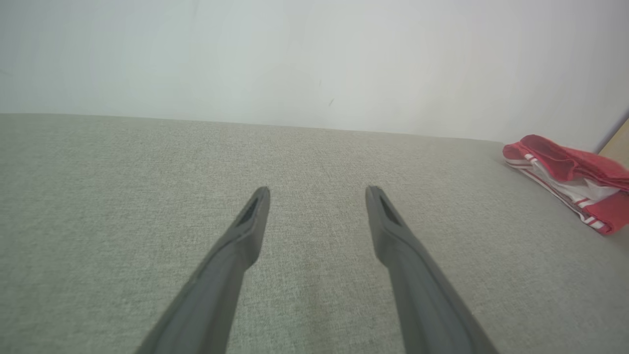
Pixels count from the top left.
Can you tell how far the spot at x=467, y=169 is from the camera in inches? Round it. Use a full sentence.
The z-distance from the camera to the spot at x=467, y=169 is 13 inches.
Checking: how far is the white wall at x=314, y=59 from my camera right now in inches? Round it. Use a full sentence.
The white wall at x=314, y=59 appears at a camera distance of 18 inches.
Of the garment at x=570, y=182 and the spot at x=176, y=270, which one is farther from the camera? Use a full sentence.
Of the spot at x=176, y=270 and the garment at x=570, y=182, the more remote from the camera is the garment at x=570, y=182.
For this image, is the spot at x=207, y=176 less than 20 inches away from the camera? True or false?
True
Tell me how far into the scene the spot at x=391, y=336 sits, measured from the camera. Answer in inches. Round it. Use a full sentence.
By my estimate, the spot at x=391, y=336 is 5 inches from the camera.
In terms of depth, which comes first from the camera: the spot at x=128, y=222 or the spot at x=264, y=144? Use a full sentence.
In the depth comparison of the spot at x=128, y=222 and the spot at x=264, y=144, the closer one is the spot at x=128, y=222.
